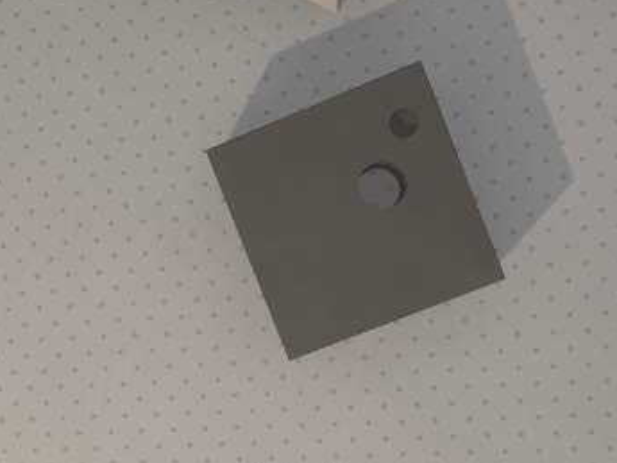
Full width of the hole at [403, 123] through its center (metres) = 0.01
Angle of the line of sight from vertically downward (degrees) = 2
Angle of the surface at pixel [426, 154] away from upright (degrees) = 90
